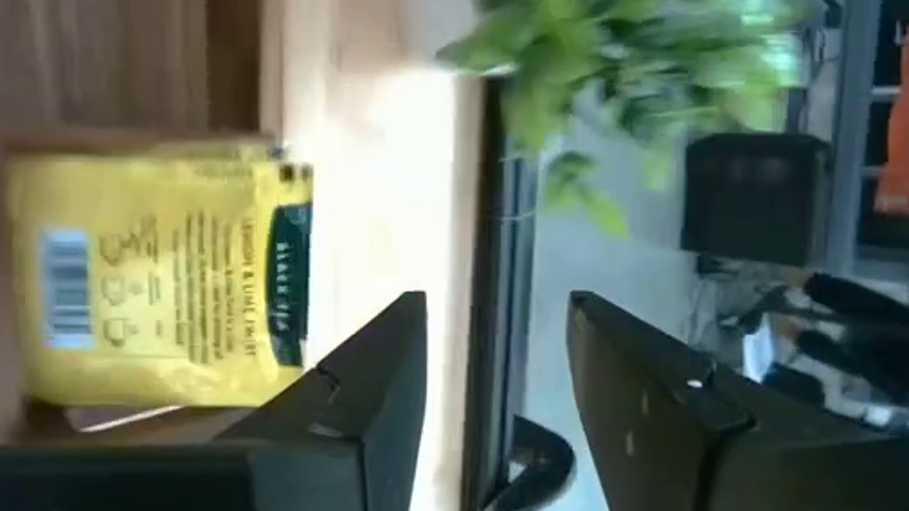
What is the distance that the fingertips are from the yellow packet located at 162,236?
Approx. 9.8 cm.
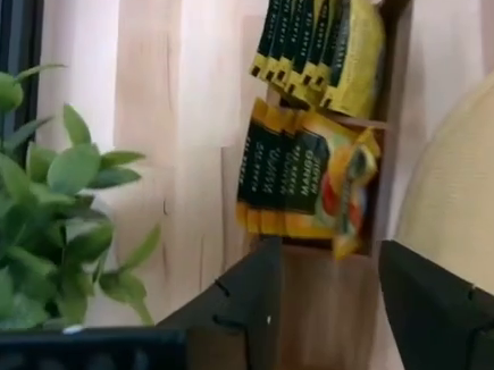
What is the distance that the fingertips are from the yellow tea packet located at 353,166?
Approx. 9.5 cm.
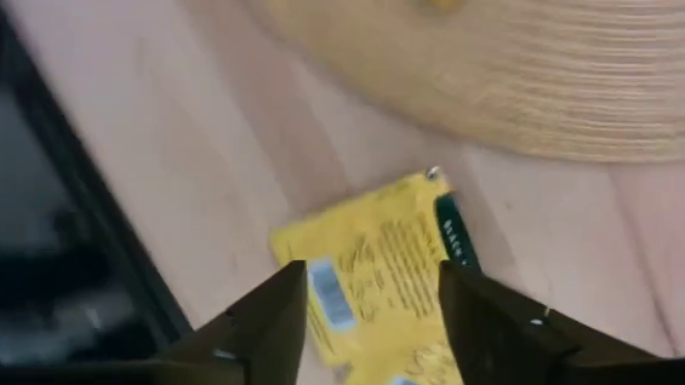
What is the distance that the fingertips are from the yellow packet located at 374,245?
Approx. 3.9 cm.
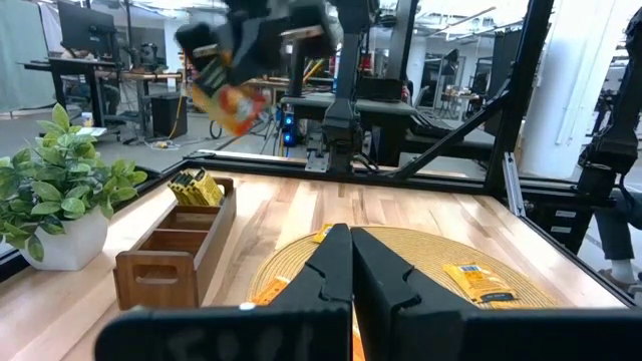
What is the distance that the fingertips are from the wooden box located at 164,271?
Approx. 27.9 cm.
